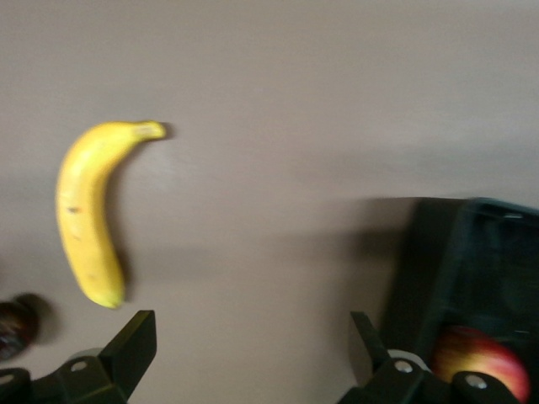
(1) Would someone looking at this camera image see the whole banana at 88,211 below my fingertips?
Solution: No.
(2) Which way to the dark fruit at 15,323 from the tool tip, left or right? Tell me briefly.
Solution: Left, that's it.
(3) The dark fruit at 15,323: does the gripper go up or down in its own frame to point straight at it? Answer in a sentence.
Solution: Move down.
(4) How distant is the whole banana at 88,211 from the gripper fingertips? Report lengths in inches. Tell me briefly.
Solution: Approximately 8.6 inches.
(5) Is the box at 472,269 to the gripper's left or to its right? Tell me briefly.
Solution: Right, as far as I can tell.
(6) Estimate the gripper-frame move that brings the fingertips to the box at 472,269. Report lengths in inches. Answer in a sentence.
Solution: Move the gripper 8.6 inches to the right, 0.8 inches down and 6.8 inches forward.
